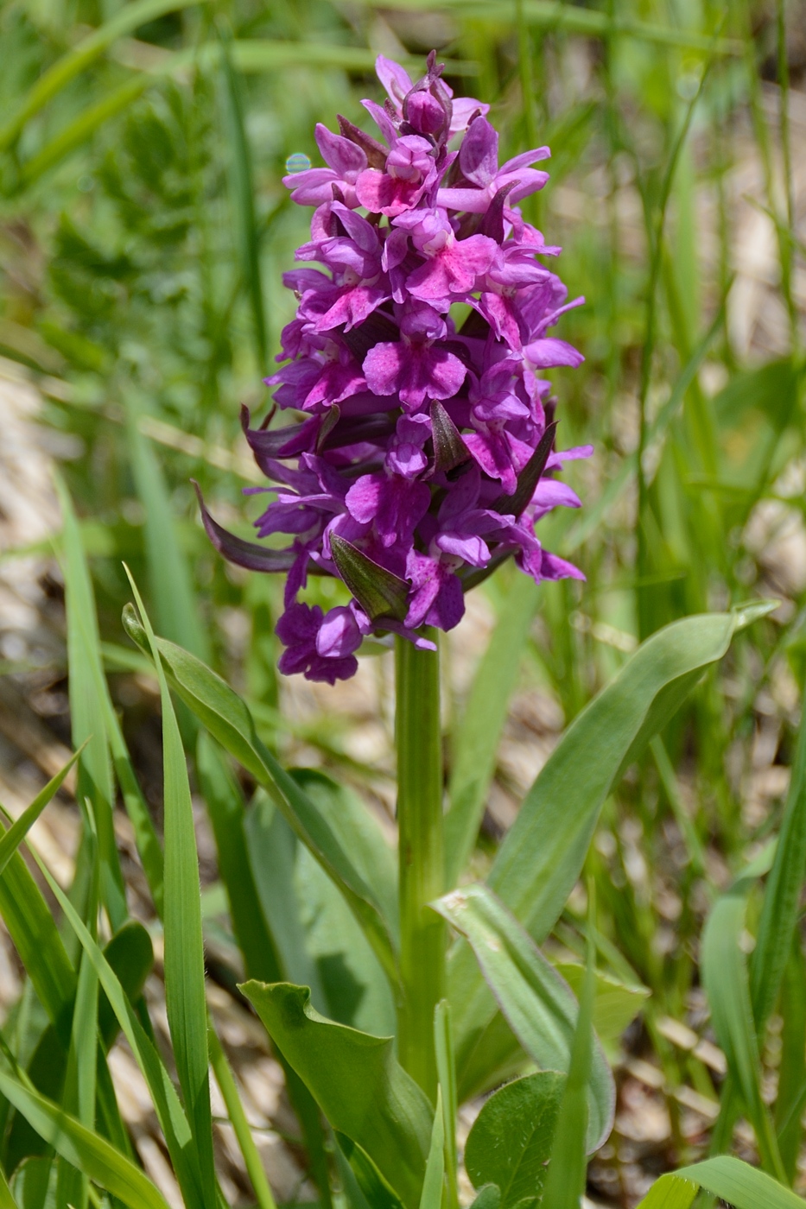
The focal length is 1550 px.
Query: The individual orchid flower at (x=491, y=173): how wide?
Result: 0.014 m
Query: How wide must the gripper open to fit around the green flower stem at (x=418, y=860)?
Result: 0.006 m
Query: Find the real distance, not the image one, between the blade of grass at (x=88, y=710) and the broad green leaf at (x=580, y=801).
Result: 0.068 m
